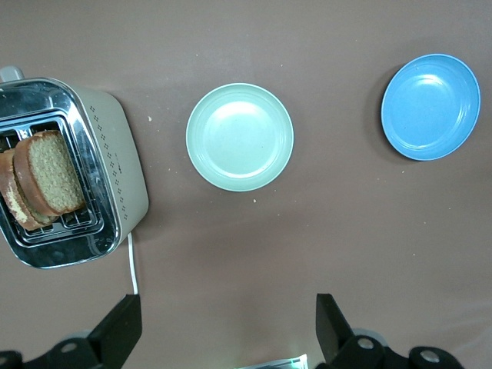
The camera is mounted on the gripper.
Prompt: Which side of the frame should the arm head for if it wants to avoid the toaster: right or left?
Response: Right.

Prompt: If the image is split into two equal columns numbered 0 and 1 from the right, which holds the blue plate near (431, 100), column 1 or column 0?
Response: Column 0.

